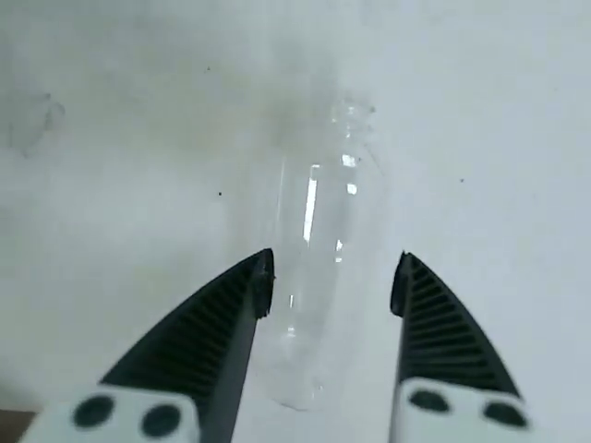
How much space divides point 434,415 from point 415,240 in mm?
106

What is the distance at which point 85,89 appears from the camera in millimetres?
145

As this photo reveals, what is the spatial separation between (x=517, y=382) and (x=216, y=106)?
185mm

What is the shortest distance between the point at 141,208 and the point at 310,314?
0.269ft

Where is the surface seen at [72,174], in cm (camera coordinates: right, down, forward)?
(-8.5, -1.7, 15.5)

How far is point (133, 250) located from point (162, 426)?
106 mm

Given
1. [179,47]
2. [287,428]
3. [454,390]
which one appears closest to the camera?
[454,390]

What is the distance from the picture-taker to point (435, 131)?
0.157 m

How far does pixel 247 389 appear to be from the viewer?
19.2 cm

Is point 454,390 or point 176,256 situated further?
point 176,256

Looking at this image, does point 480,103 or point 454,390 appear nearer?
point 454,390

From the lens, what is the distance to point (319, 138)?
155mm

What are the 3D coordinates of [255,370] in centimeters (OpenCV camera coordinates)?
(-2.1, 6.7, 18.8)

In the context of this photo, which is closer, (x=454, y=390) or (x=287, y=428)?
(x=454, y=390)

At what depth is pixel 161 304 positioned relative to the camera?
0.573ft

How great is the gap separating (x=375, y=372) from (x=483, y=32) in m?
0.147

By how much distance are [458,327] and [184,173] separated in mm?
109

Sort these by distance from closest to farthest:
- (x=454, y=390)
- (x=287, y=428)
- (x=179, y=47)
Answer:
1. (x=454, y=390)
2. (x=179, y=47)
3. (x=287, y=428)

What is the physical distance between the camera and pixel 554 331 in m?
0.191

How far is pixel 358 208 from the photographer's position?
6.51 inches

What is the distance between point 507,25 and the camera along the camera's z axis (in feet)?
0.482

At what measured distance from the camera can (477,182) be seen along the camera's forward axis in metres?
0.165

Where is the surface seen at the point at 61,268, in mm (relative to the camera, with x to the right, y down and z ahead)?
(-96, 18, 167)
